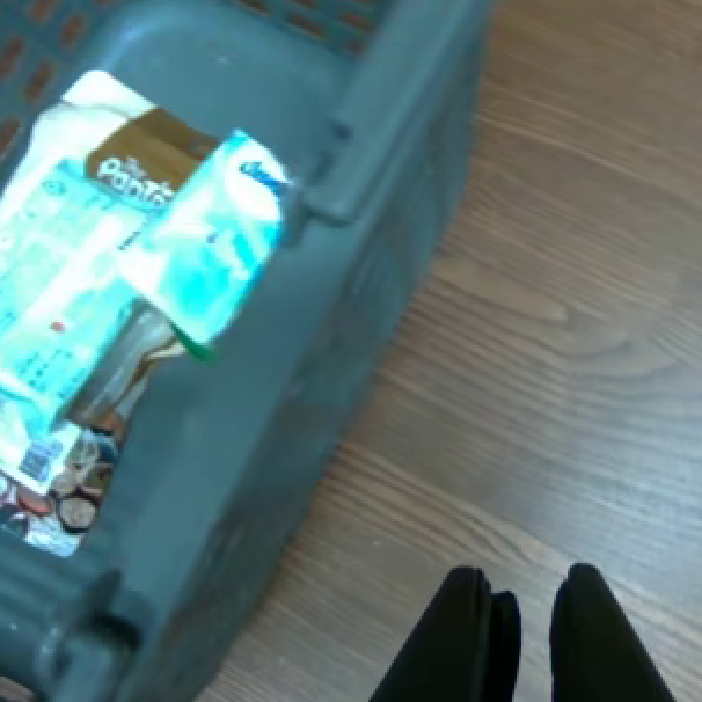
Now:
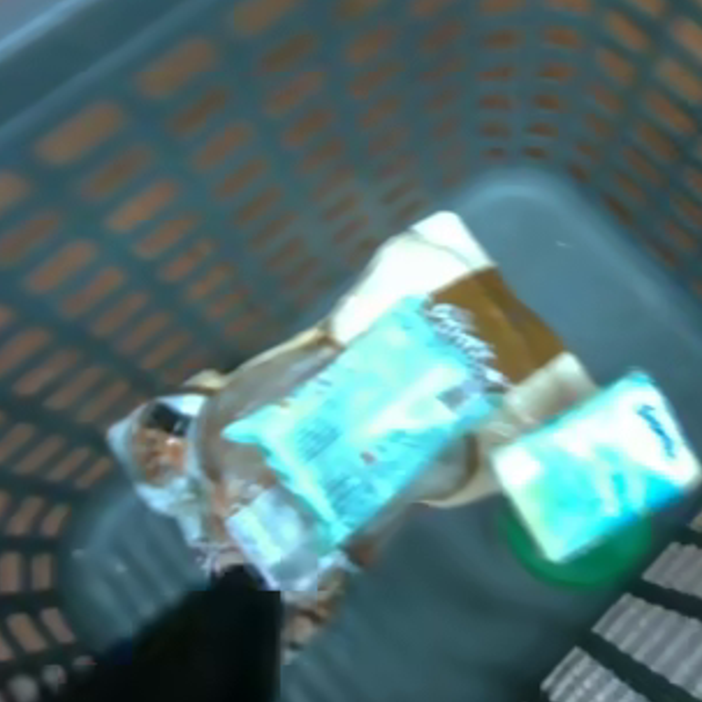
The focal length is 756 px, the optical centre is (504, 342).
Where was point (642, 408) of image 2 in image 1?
[251, 167]
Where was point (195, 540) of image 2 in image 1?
out of view
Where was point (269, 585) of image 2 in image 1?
[25, 483]
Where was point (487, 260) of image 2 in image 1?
[149, 104]
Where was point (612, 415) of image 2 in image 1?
[220, 184]
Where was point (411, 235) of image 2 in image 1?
[59, 106]
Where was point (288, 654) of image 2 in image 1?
[70, 538]
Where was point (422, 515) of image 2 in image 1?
[161, 368]
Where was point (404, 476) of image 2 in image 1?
[106, 332]
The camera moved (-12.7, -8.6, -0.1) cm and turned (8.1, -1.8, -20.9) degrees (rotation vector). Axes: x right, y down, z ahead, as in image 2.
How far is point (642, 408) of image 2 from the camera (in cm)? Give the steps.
Same point in image 1: (251, 167)
Lens distortion: small
With the camera's turn undone = (251, 167) rotated by (-8.1, 1.8, 20.9) degrees = (341, 205)
Parallax in x = 341 − 642 = -301 px
Pixels from centre = 341 − 504 = -163 px
Depth = (focal length × move right − pixels from centre × move ahead) ÷ parallax = (756 × (-12.7) − (-163) × (-0.1)) ÷ (-301) = (-9601.2 − 16.3) ÷ (-301) = -9617.5 ÷ (-301) = 32.0 cm
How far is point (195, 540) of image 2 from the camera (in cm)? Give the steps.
Same point in image 1: out of view, so can't triangulate
Estimated depth ≈ 37.1 cm
